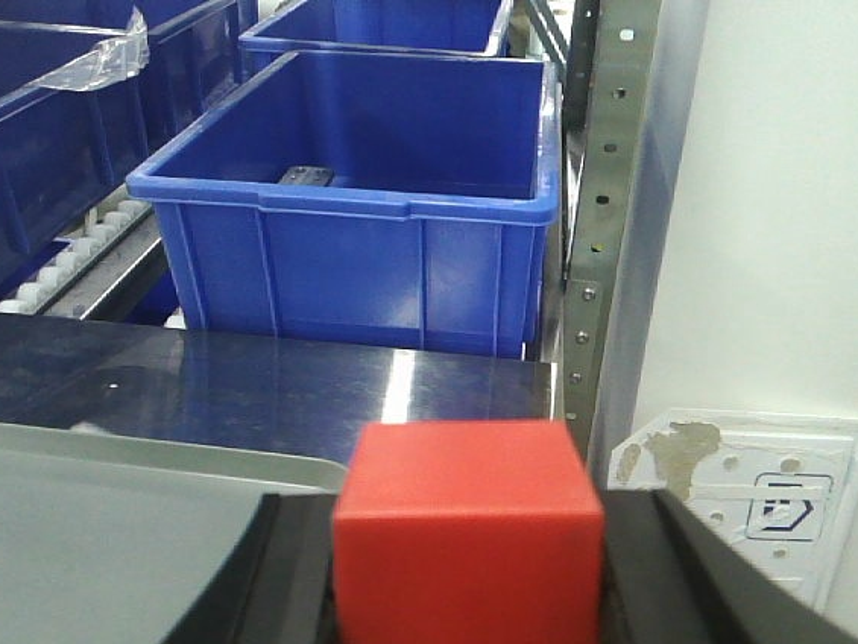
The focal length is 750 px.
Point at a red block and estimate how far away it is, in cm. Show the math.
Pixel: (470, 523)
Edge pixels: (334, 574), (599, 574)
Apparent span = 599 - 334 = 265 px
Real span: about 3.2 cm
Depth = focal length * real span / apparent span = 750 * 3.2 / 265 = 9.1 cm
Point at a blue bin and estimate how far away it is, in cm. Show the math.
Pixel: (415, 254)
Edge pixels: (129, 176), (556, 212)
Apparent span = sqrt((556 - 129)^2 + (212 - 176)^2) = 429 px
Real span: about 34.3 cm
Depth = focal length * real span / apparent span = 750 * 34.3 / 429 = 60.0 cm
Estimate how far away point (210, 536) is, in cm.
42.4
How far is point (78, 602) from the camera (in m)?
0.38
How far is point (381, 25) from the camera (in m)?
1.32
